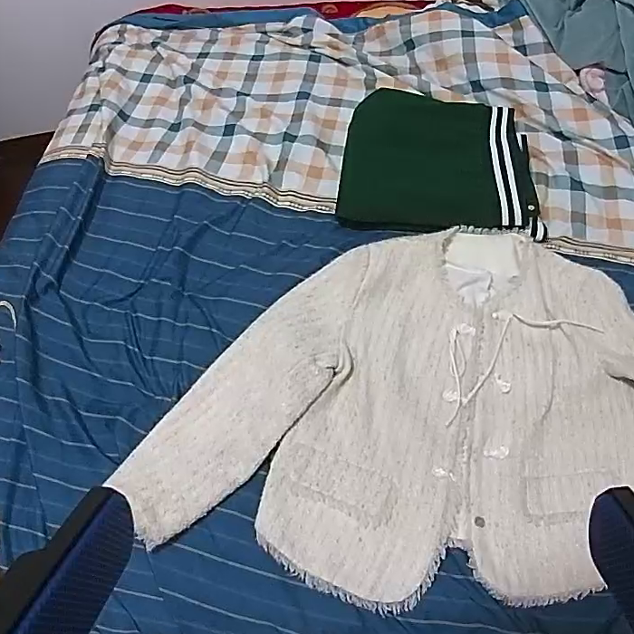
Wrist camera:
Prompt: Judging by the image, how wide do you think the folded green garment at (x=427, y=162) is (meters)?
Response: It's about 0.318 m across.

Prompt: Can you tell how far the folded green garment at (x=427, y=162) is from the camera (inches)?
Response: Around 34.8 in.

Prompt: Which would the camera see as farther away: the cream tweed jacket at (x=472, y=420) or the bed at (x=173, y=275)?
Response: The bed is the farther one.

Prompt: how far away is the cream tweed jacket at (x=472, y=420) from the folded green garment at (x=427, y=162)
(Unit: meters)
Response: Approximately 0.427 m.

